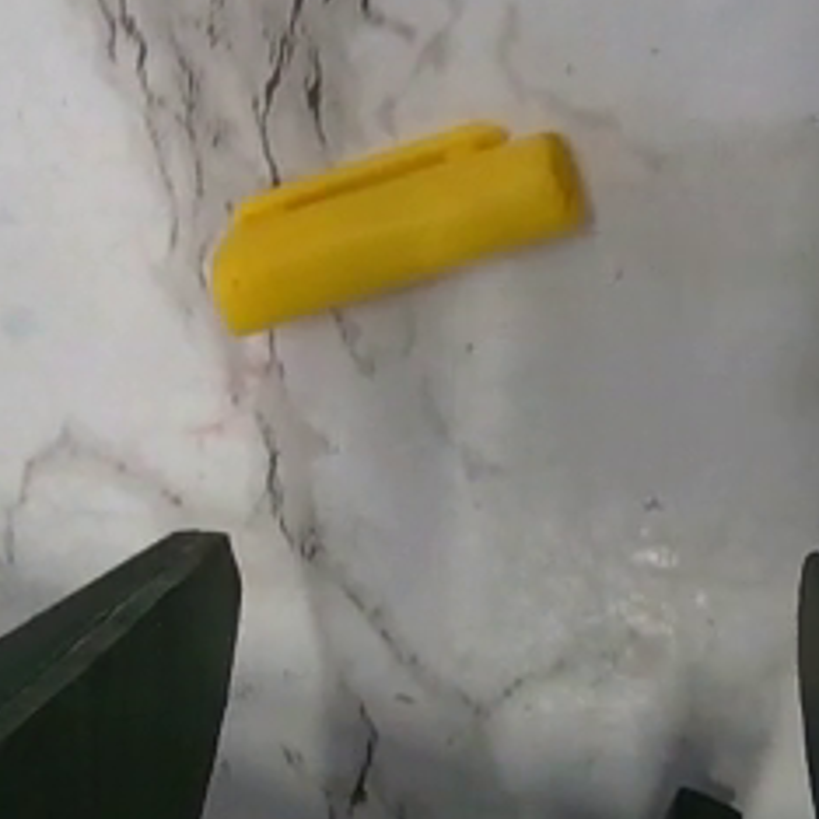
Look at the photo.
The estimated width of the yellow marker cap is 1.4 centimetres.
The estimated length of the yellow marker cap is 4.3 centimetres.
